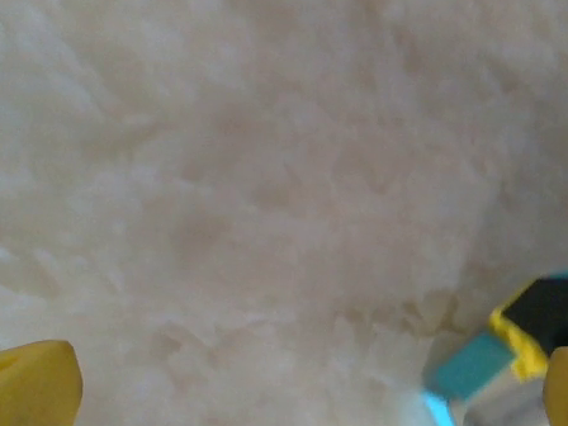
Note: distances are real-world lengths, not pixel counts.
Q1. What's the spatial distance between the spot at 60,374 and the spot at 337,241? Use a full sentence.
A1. Taking depth into account, the spot at 60,374 and the spot at 337,241 are 0.193 metres apart.

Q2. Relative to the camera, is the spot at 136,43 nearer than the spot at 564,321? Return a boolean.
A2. False

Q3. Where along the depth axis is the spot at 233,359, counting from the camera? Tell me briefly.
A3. The scene depth at the spot at 233,359 is 0.234 metres.

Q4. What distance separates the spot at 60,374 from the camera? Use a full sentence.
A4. Along the camera's viewing axis, the spot at 60,374 is 0.092 metres out.

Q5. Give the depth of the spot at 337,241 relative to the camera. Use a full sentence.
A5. Along the camera's viewing axis, the spot at 337,241 is 0.272 metres out.

